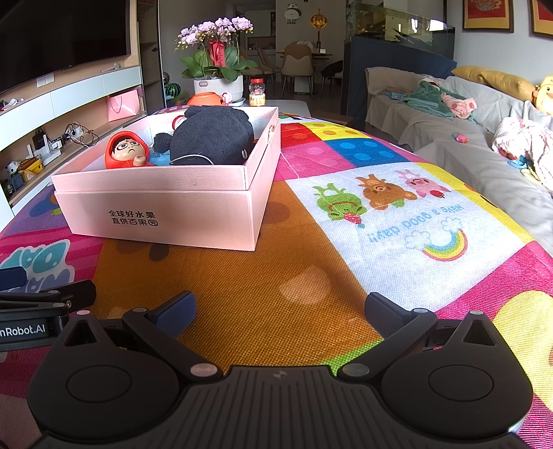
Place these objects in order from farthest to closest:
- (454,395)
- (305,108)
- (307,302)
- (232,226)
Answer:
1. (305,108)
2. (232,226)
3. (307,302)
4. (454,395)

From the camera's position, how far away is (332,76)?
134.68 inches

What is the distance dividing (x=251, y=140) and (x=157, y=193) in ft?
0.35

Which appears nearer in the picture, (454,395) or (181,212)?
(454,395)

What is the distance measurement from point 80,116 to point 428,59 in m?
2.98

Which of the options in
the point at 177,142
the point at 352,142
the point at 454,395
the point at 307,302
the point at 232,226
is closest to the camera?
the point at 454,395

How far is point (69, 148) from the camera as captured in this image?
137.9 centimetres

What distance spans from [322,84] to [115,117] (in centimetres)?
297.4

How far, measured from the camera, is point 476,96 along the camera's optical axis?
1.12 m

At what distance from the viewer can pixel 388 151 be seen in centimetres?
35.1

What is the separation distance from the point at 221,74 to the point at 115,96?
1.54m

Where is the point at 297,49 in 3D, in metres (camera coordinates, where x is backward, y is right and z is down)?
(-3.036, 0.255, -2.661)

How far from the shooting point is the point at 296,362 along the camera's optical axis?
0.12 metres

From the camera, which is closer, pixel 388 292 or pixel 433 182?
pixel 388 292

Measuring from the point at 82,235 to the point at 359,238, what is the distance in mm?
263

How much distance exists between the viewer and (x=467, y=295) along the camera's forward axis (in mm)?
147

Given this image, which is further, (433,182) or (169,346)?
(433,182)

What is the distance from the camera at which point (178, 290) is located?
16.0 centimetres

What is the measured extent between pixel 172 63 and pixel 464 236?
3.54m

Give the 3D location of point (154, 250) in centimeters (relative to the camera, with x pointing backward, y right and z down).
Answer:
(-19.0, -10.1, 1.4)

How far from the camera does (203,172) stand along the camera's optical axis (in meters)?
0.15

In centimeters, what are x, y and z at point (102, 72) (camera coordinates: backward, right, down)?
(-144.6, -148.1, -134.1)

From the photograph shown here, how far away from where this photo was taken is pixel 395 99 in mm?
1344
